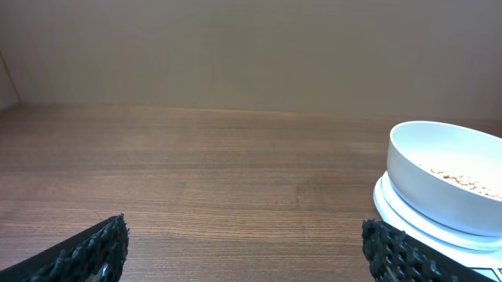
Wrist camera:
(1) Tell me whether the white bowl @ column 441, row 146 sits left of the fingers.
A. No
B. Yes
Solution: A
(2) Tell me whether the scale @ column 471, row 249 sits left of the fingers.
A. No
B. Yes
Solution: A
(3) How far must the end effector move forward until its tips are level with the white bowl?
A. 24.7 cm
B. 34.8 cm
C. 17.5 cm
Solution: A
(4) Distance the end effector must still advance to draw level with the scale?
A. 11.5 cm
B. 24.2 cm
C. 5.5 cm
Solution: A
